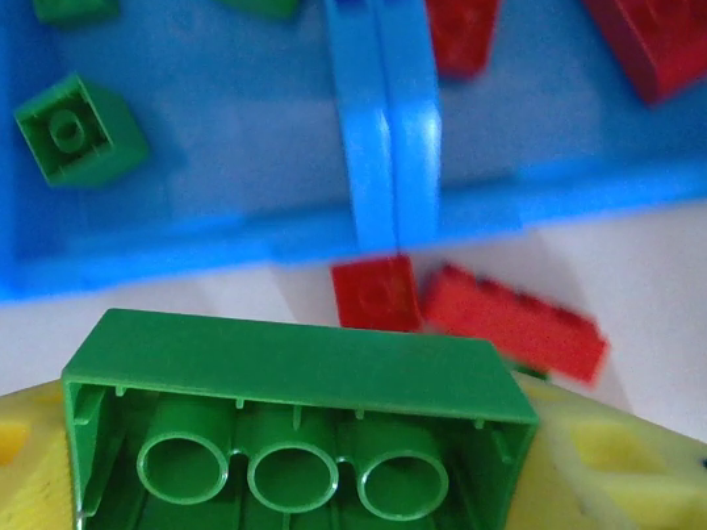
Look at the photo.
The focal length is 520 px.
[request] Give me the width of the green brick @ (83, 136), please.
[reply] 43 mm
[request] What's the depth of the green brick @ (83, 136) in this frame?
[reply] 203 mm
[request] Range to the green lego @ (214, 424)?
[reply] 71 mm
